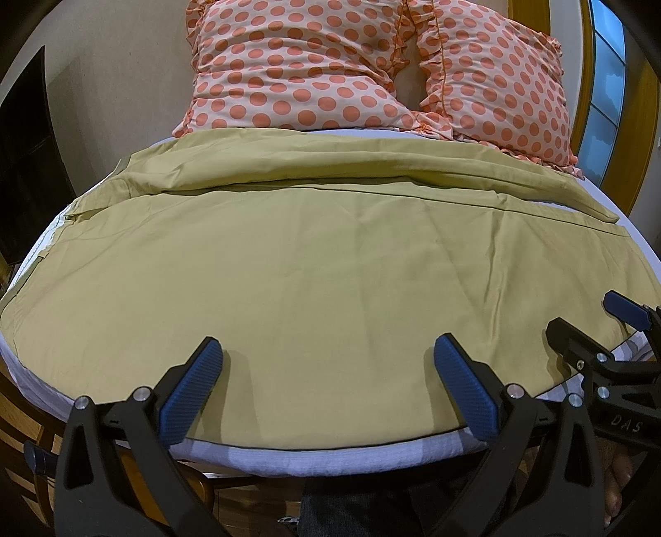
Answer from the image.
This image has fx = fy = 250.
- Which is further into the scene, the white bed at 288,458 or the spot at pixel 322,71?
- the spot at pixel 322,71
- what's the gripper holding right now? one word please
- nothing
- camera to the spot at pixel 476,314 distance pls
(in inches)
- 4.5 inches
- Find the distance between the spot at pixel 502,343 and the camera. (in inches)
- 4.0 inches
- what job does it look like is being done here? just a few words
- making a bed
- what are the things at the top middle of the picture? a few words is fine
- two polka dot pillows
